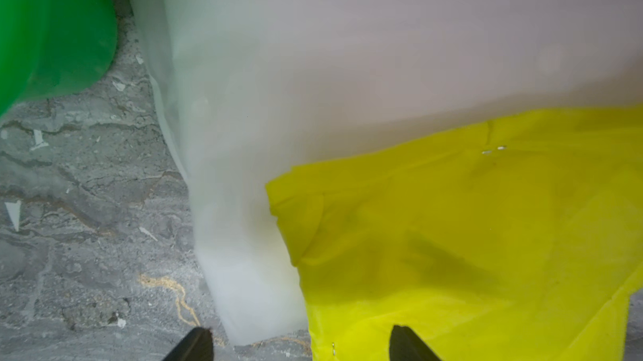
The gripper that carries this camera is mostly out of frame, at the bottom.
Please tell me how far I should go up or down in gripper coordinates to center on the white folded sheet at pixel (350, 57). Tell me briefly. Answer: Shift 8.4 cm up.
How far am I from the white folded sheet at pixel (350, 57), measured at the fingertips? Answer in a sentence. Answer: The gap between the jaw tips and the white folded sheet at pixel (350, 57) is about 10.6 cm.
